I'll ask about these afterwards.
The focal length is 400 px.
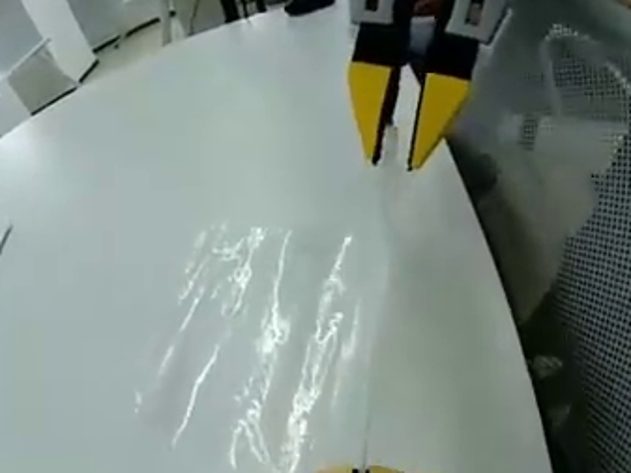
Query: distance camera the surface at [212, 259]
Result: 301 millimetres
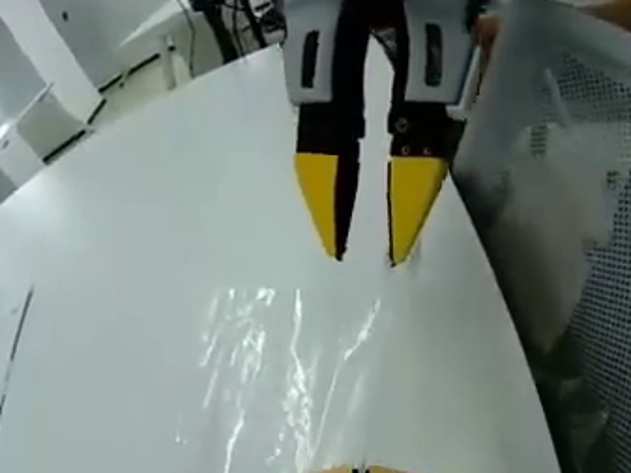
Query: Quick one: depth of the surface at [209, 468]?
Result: 231 millimetres
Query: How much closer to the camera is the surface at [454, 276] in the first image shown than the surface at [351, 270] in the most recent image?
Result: 57 millimetres
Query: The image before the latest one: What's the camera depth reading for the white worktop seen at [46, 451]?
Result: 228 millimetres
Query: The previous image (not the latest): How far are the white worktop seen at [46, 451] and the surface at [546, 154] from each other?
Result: 436 millimetres
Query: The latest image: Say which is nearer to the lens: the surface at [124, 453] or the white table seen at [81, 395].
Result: the surface at [124, 453]
